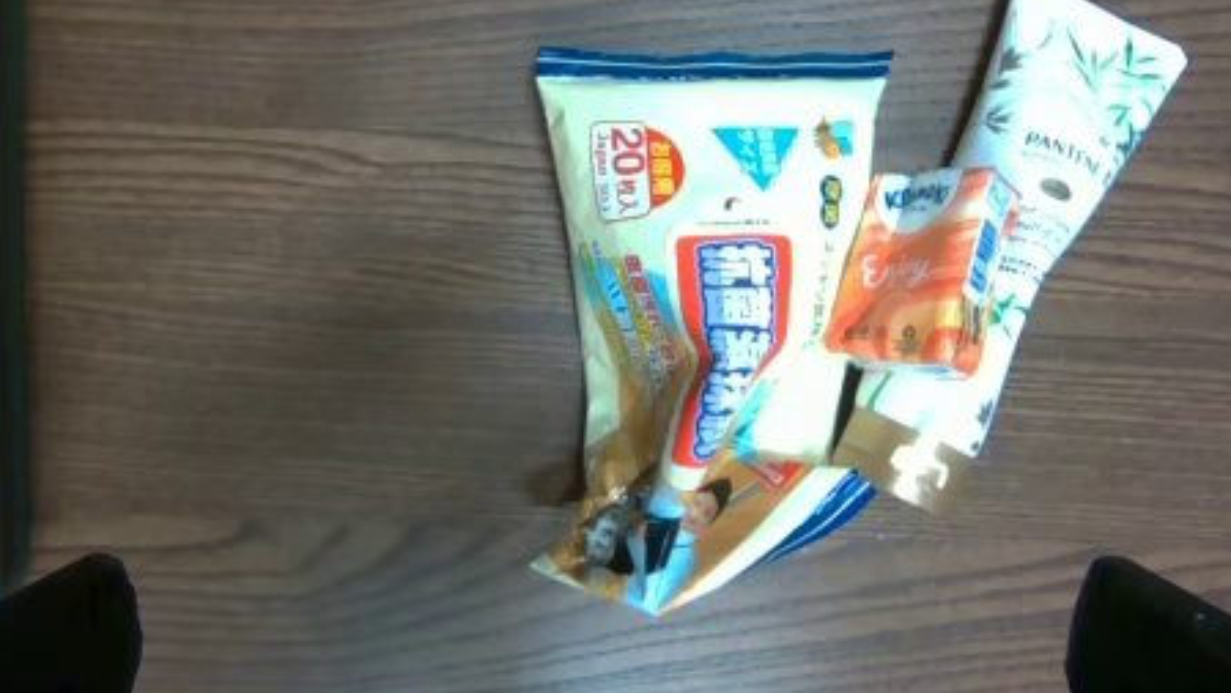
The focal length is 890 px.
Question: As seen in the frame, should the orange packet be carried up or down to reach the white Pantene tube?
Answer: up

Question: The orange packet stays put; if you carried the snack pouch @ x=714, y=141 there, would you move it right or left across the image?
Answer: right

Question: Is the orange packet under 8.7 cm across?
Answer: yes

Question: To get the snack pouch onto the orange packet, is the required image direction down or up?
Answer: down

Question: For the snack pouch, the stationary target, which direction must the white Pantene tube be moved horizontally in the image?
Answer: left

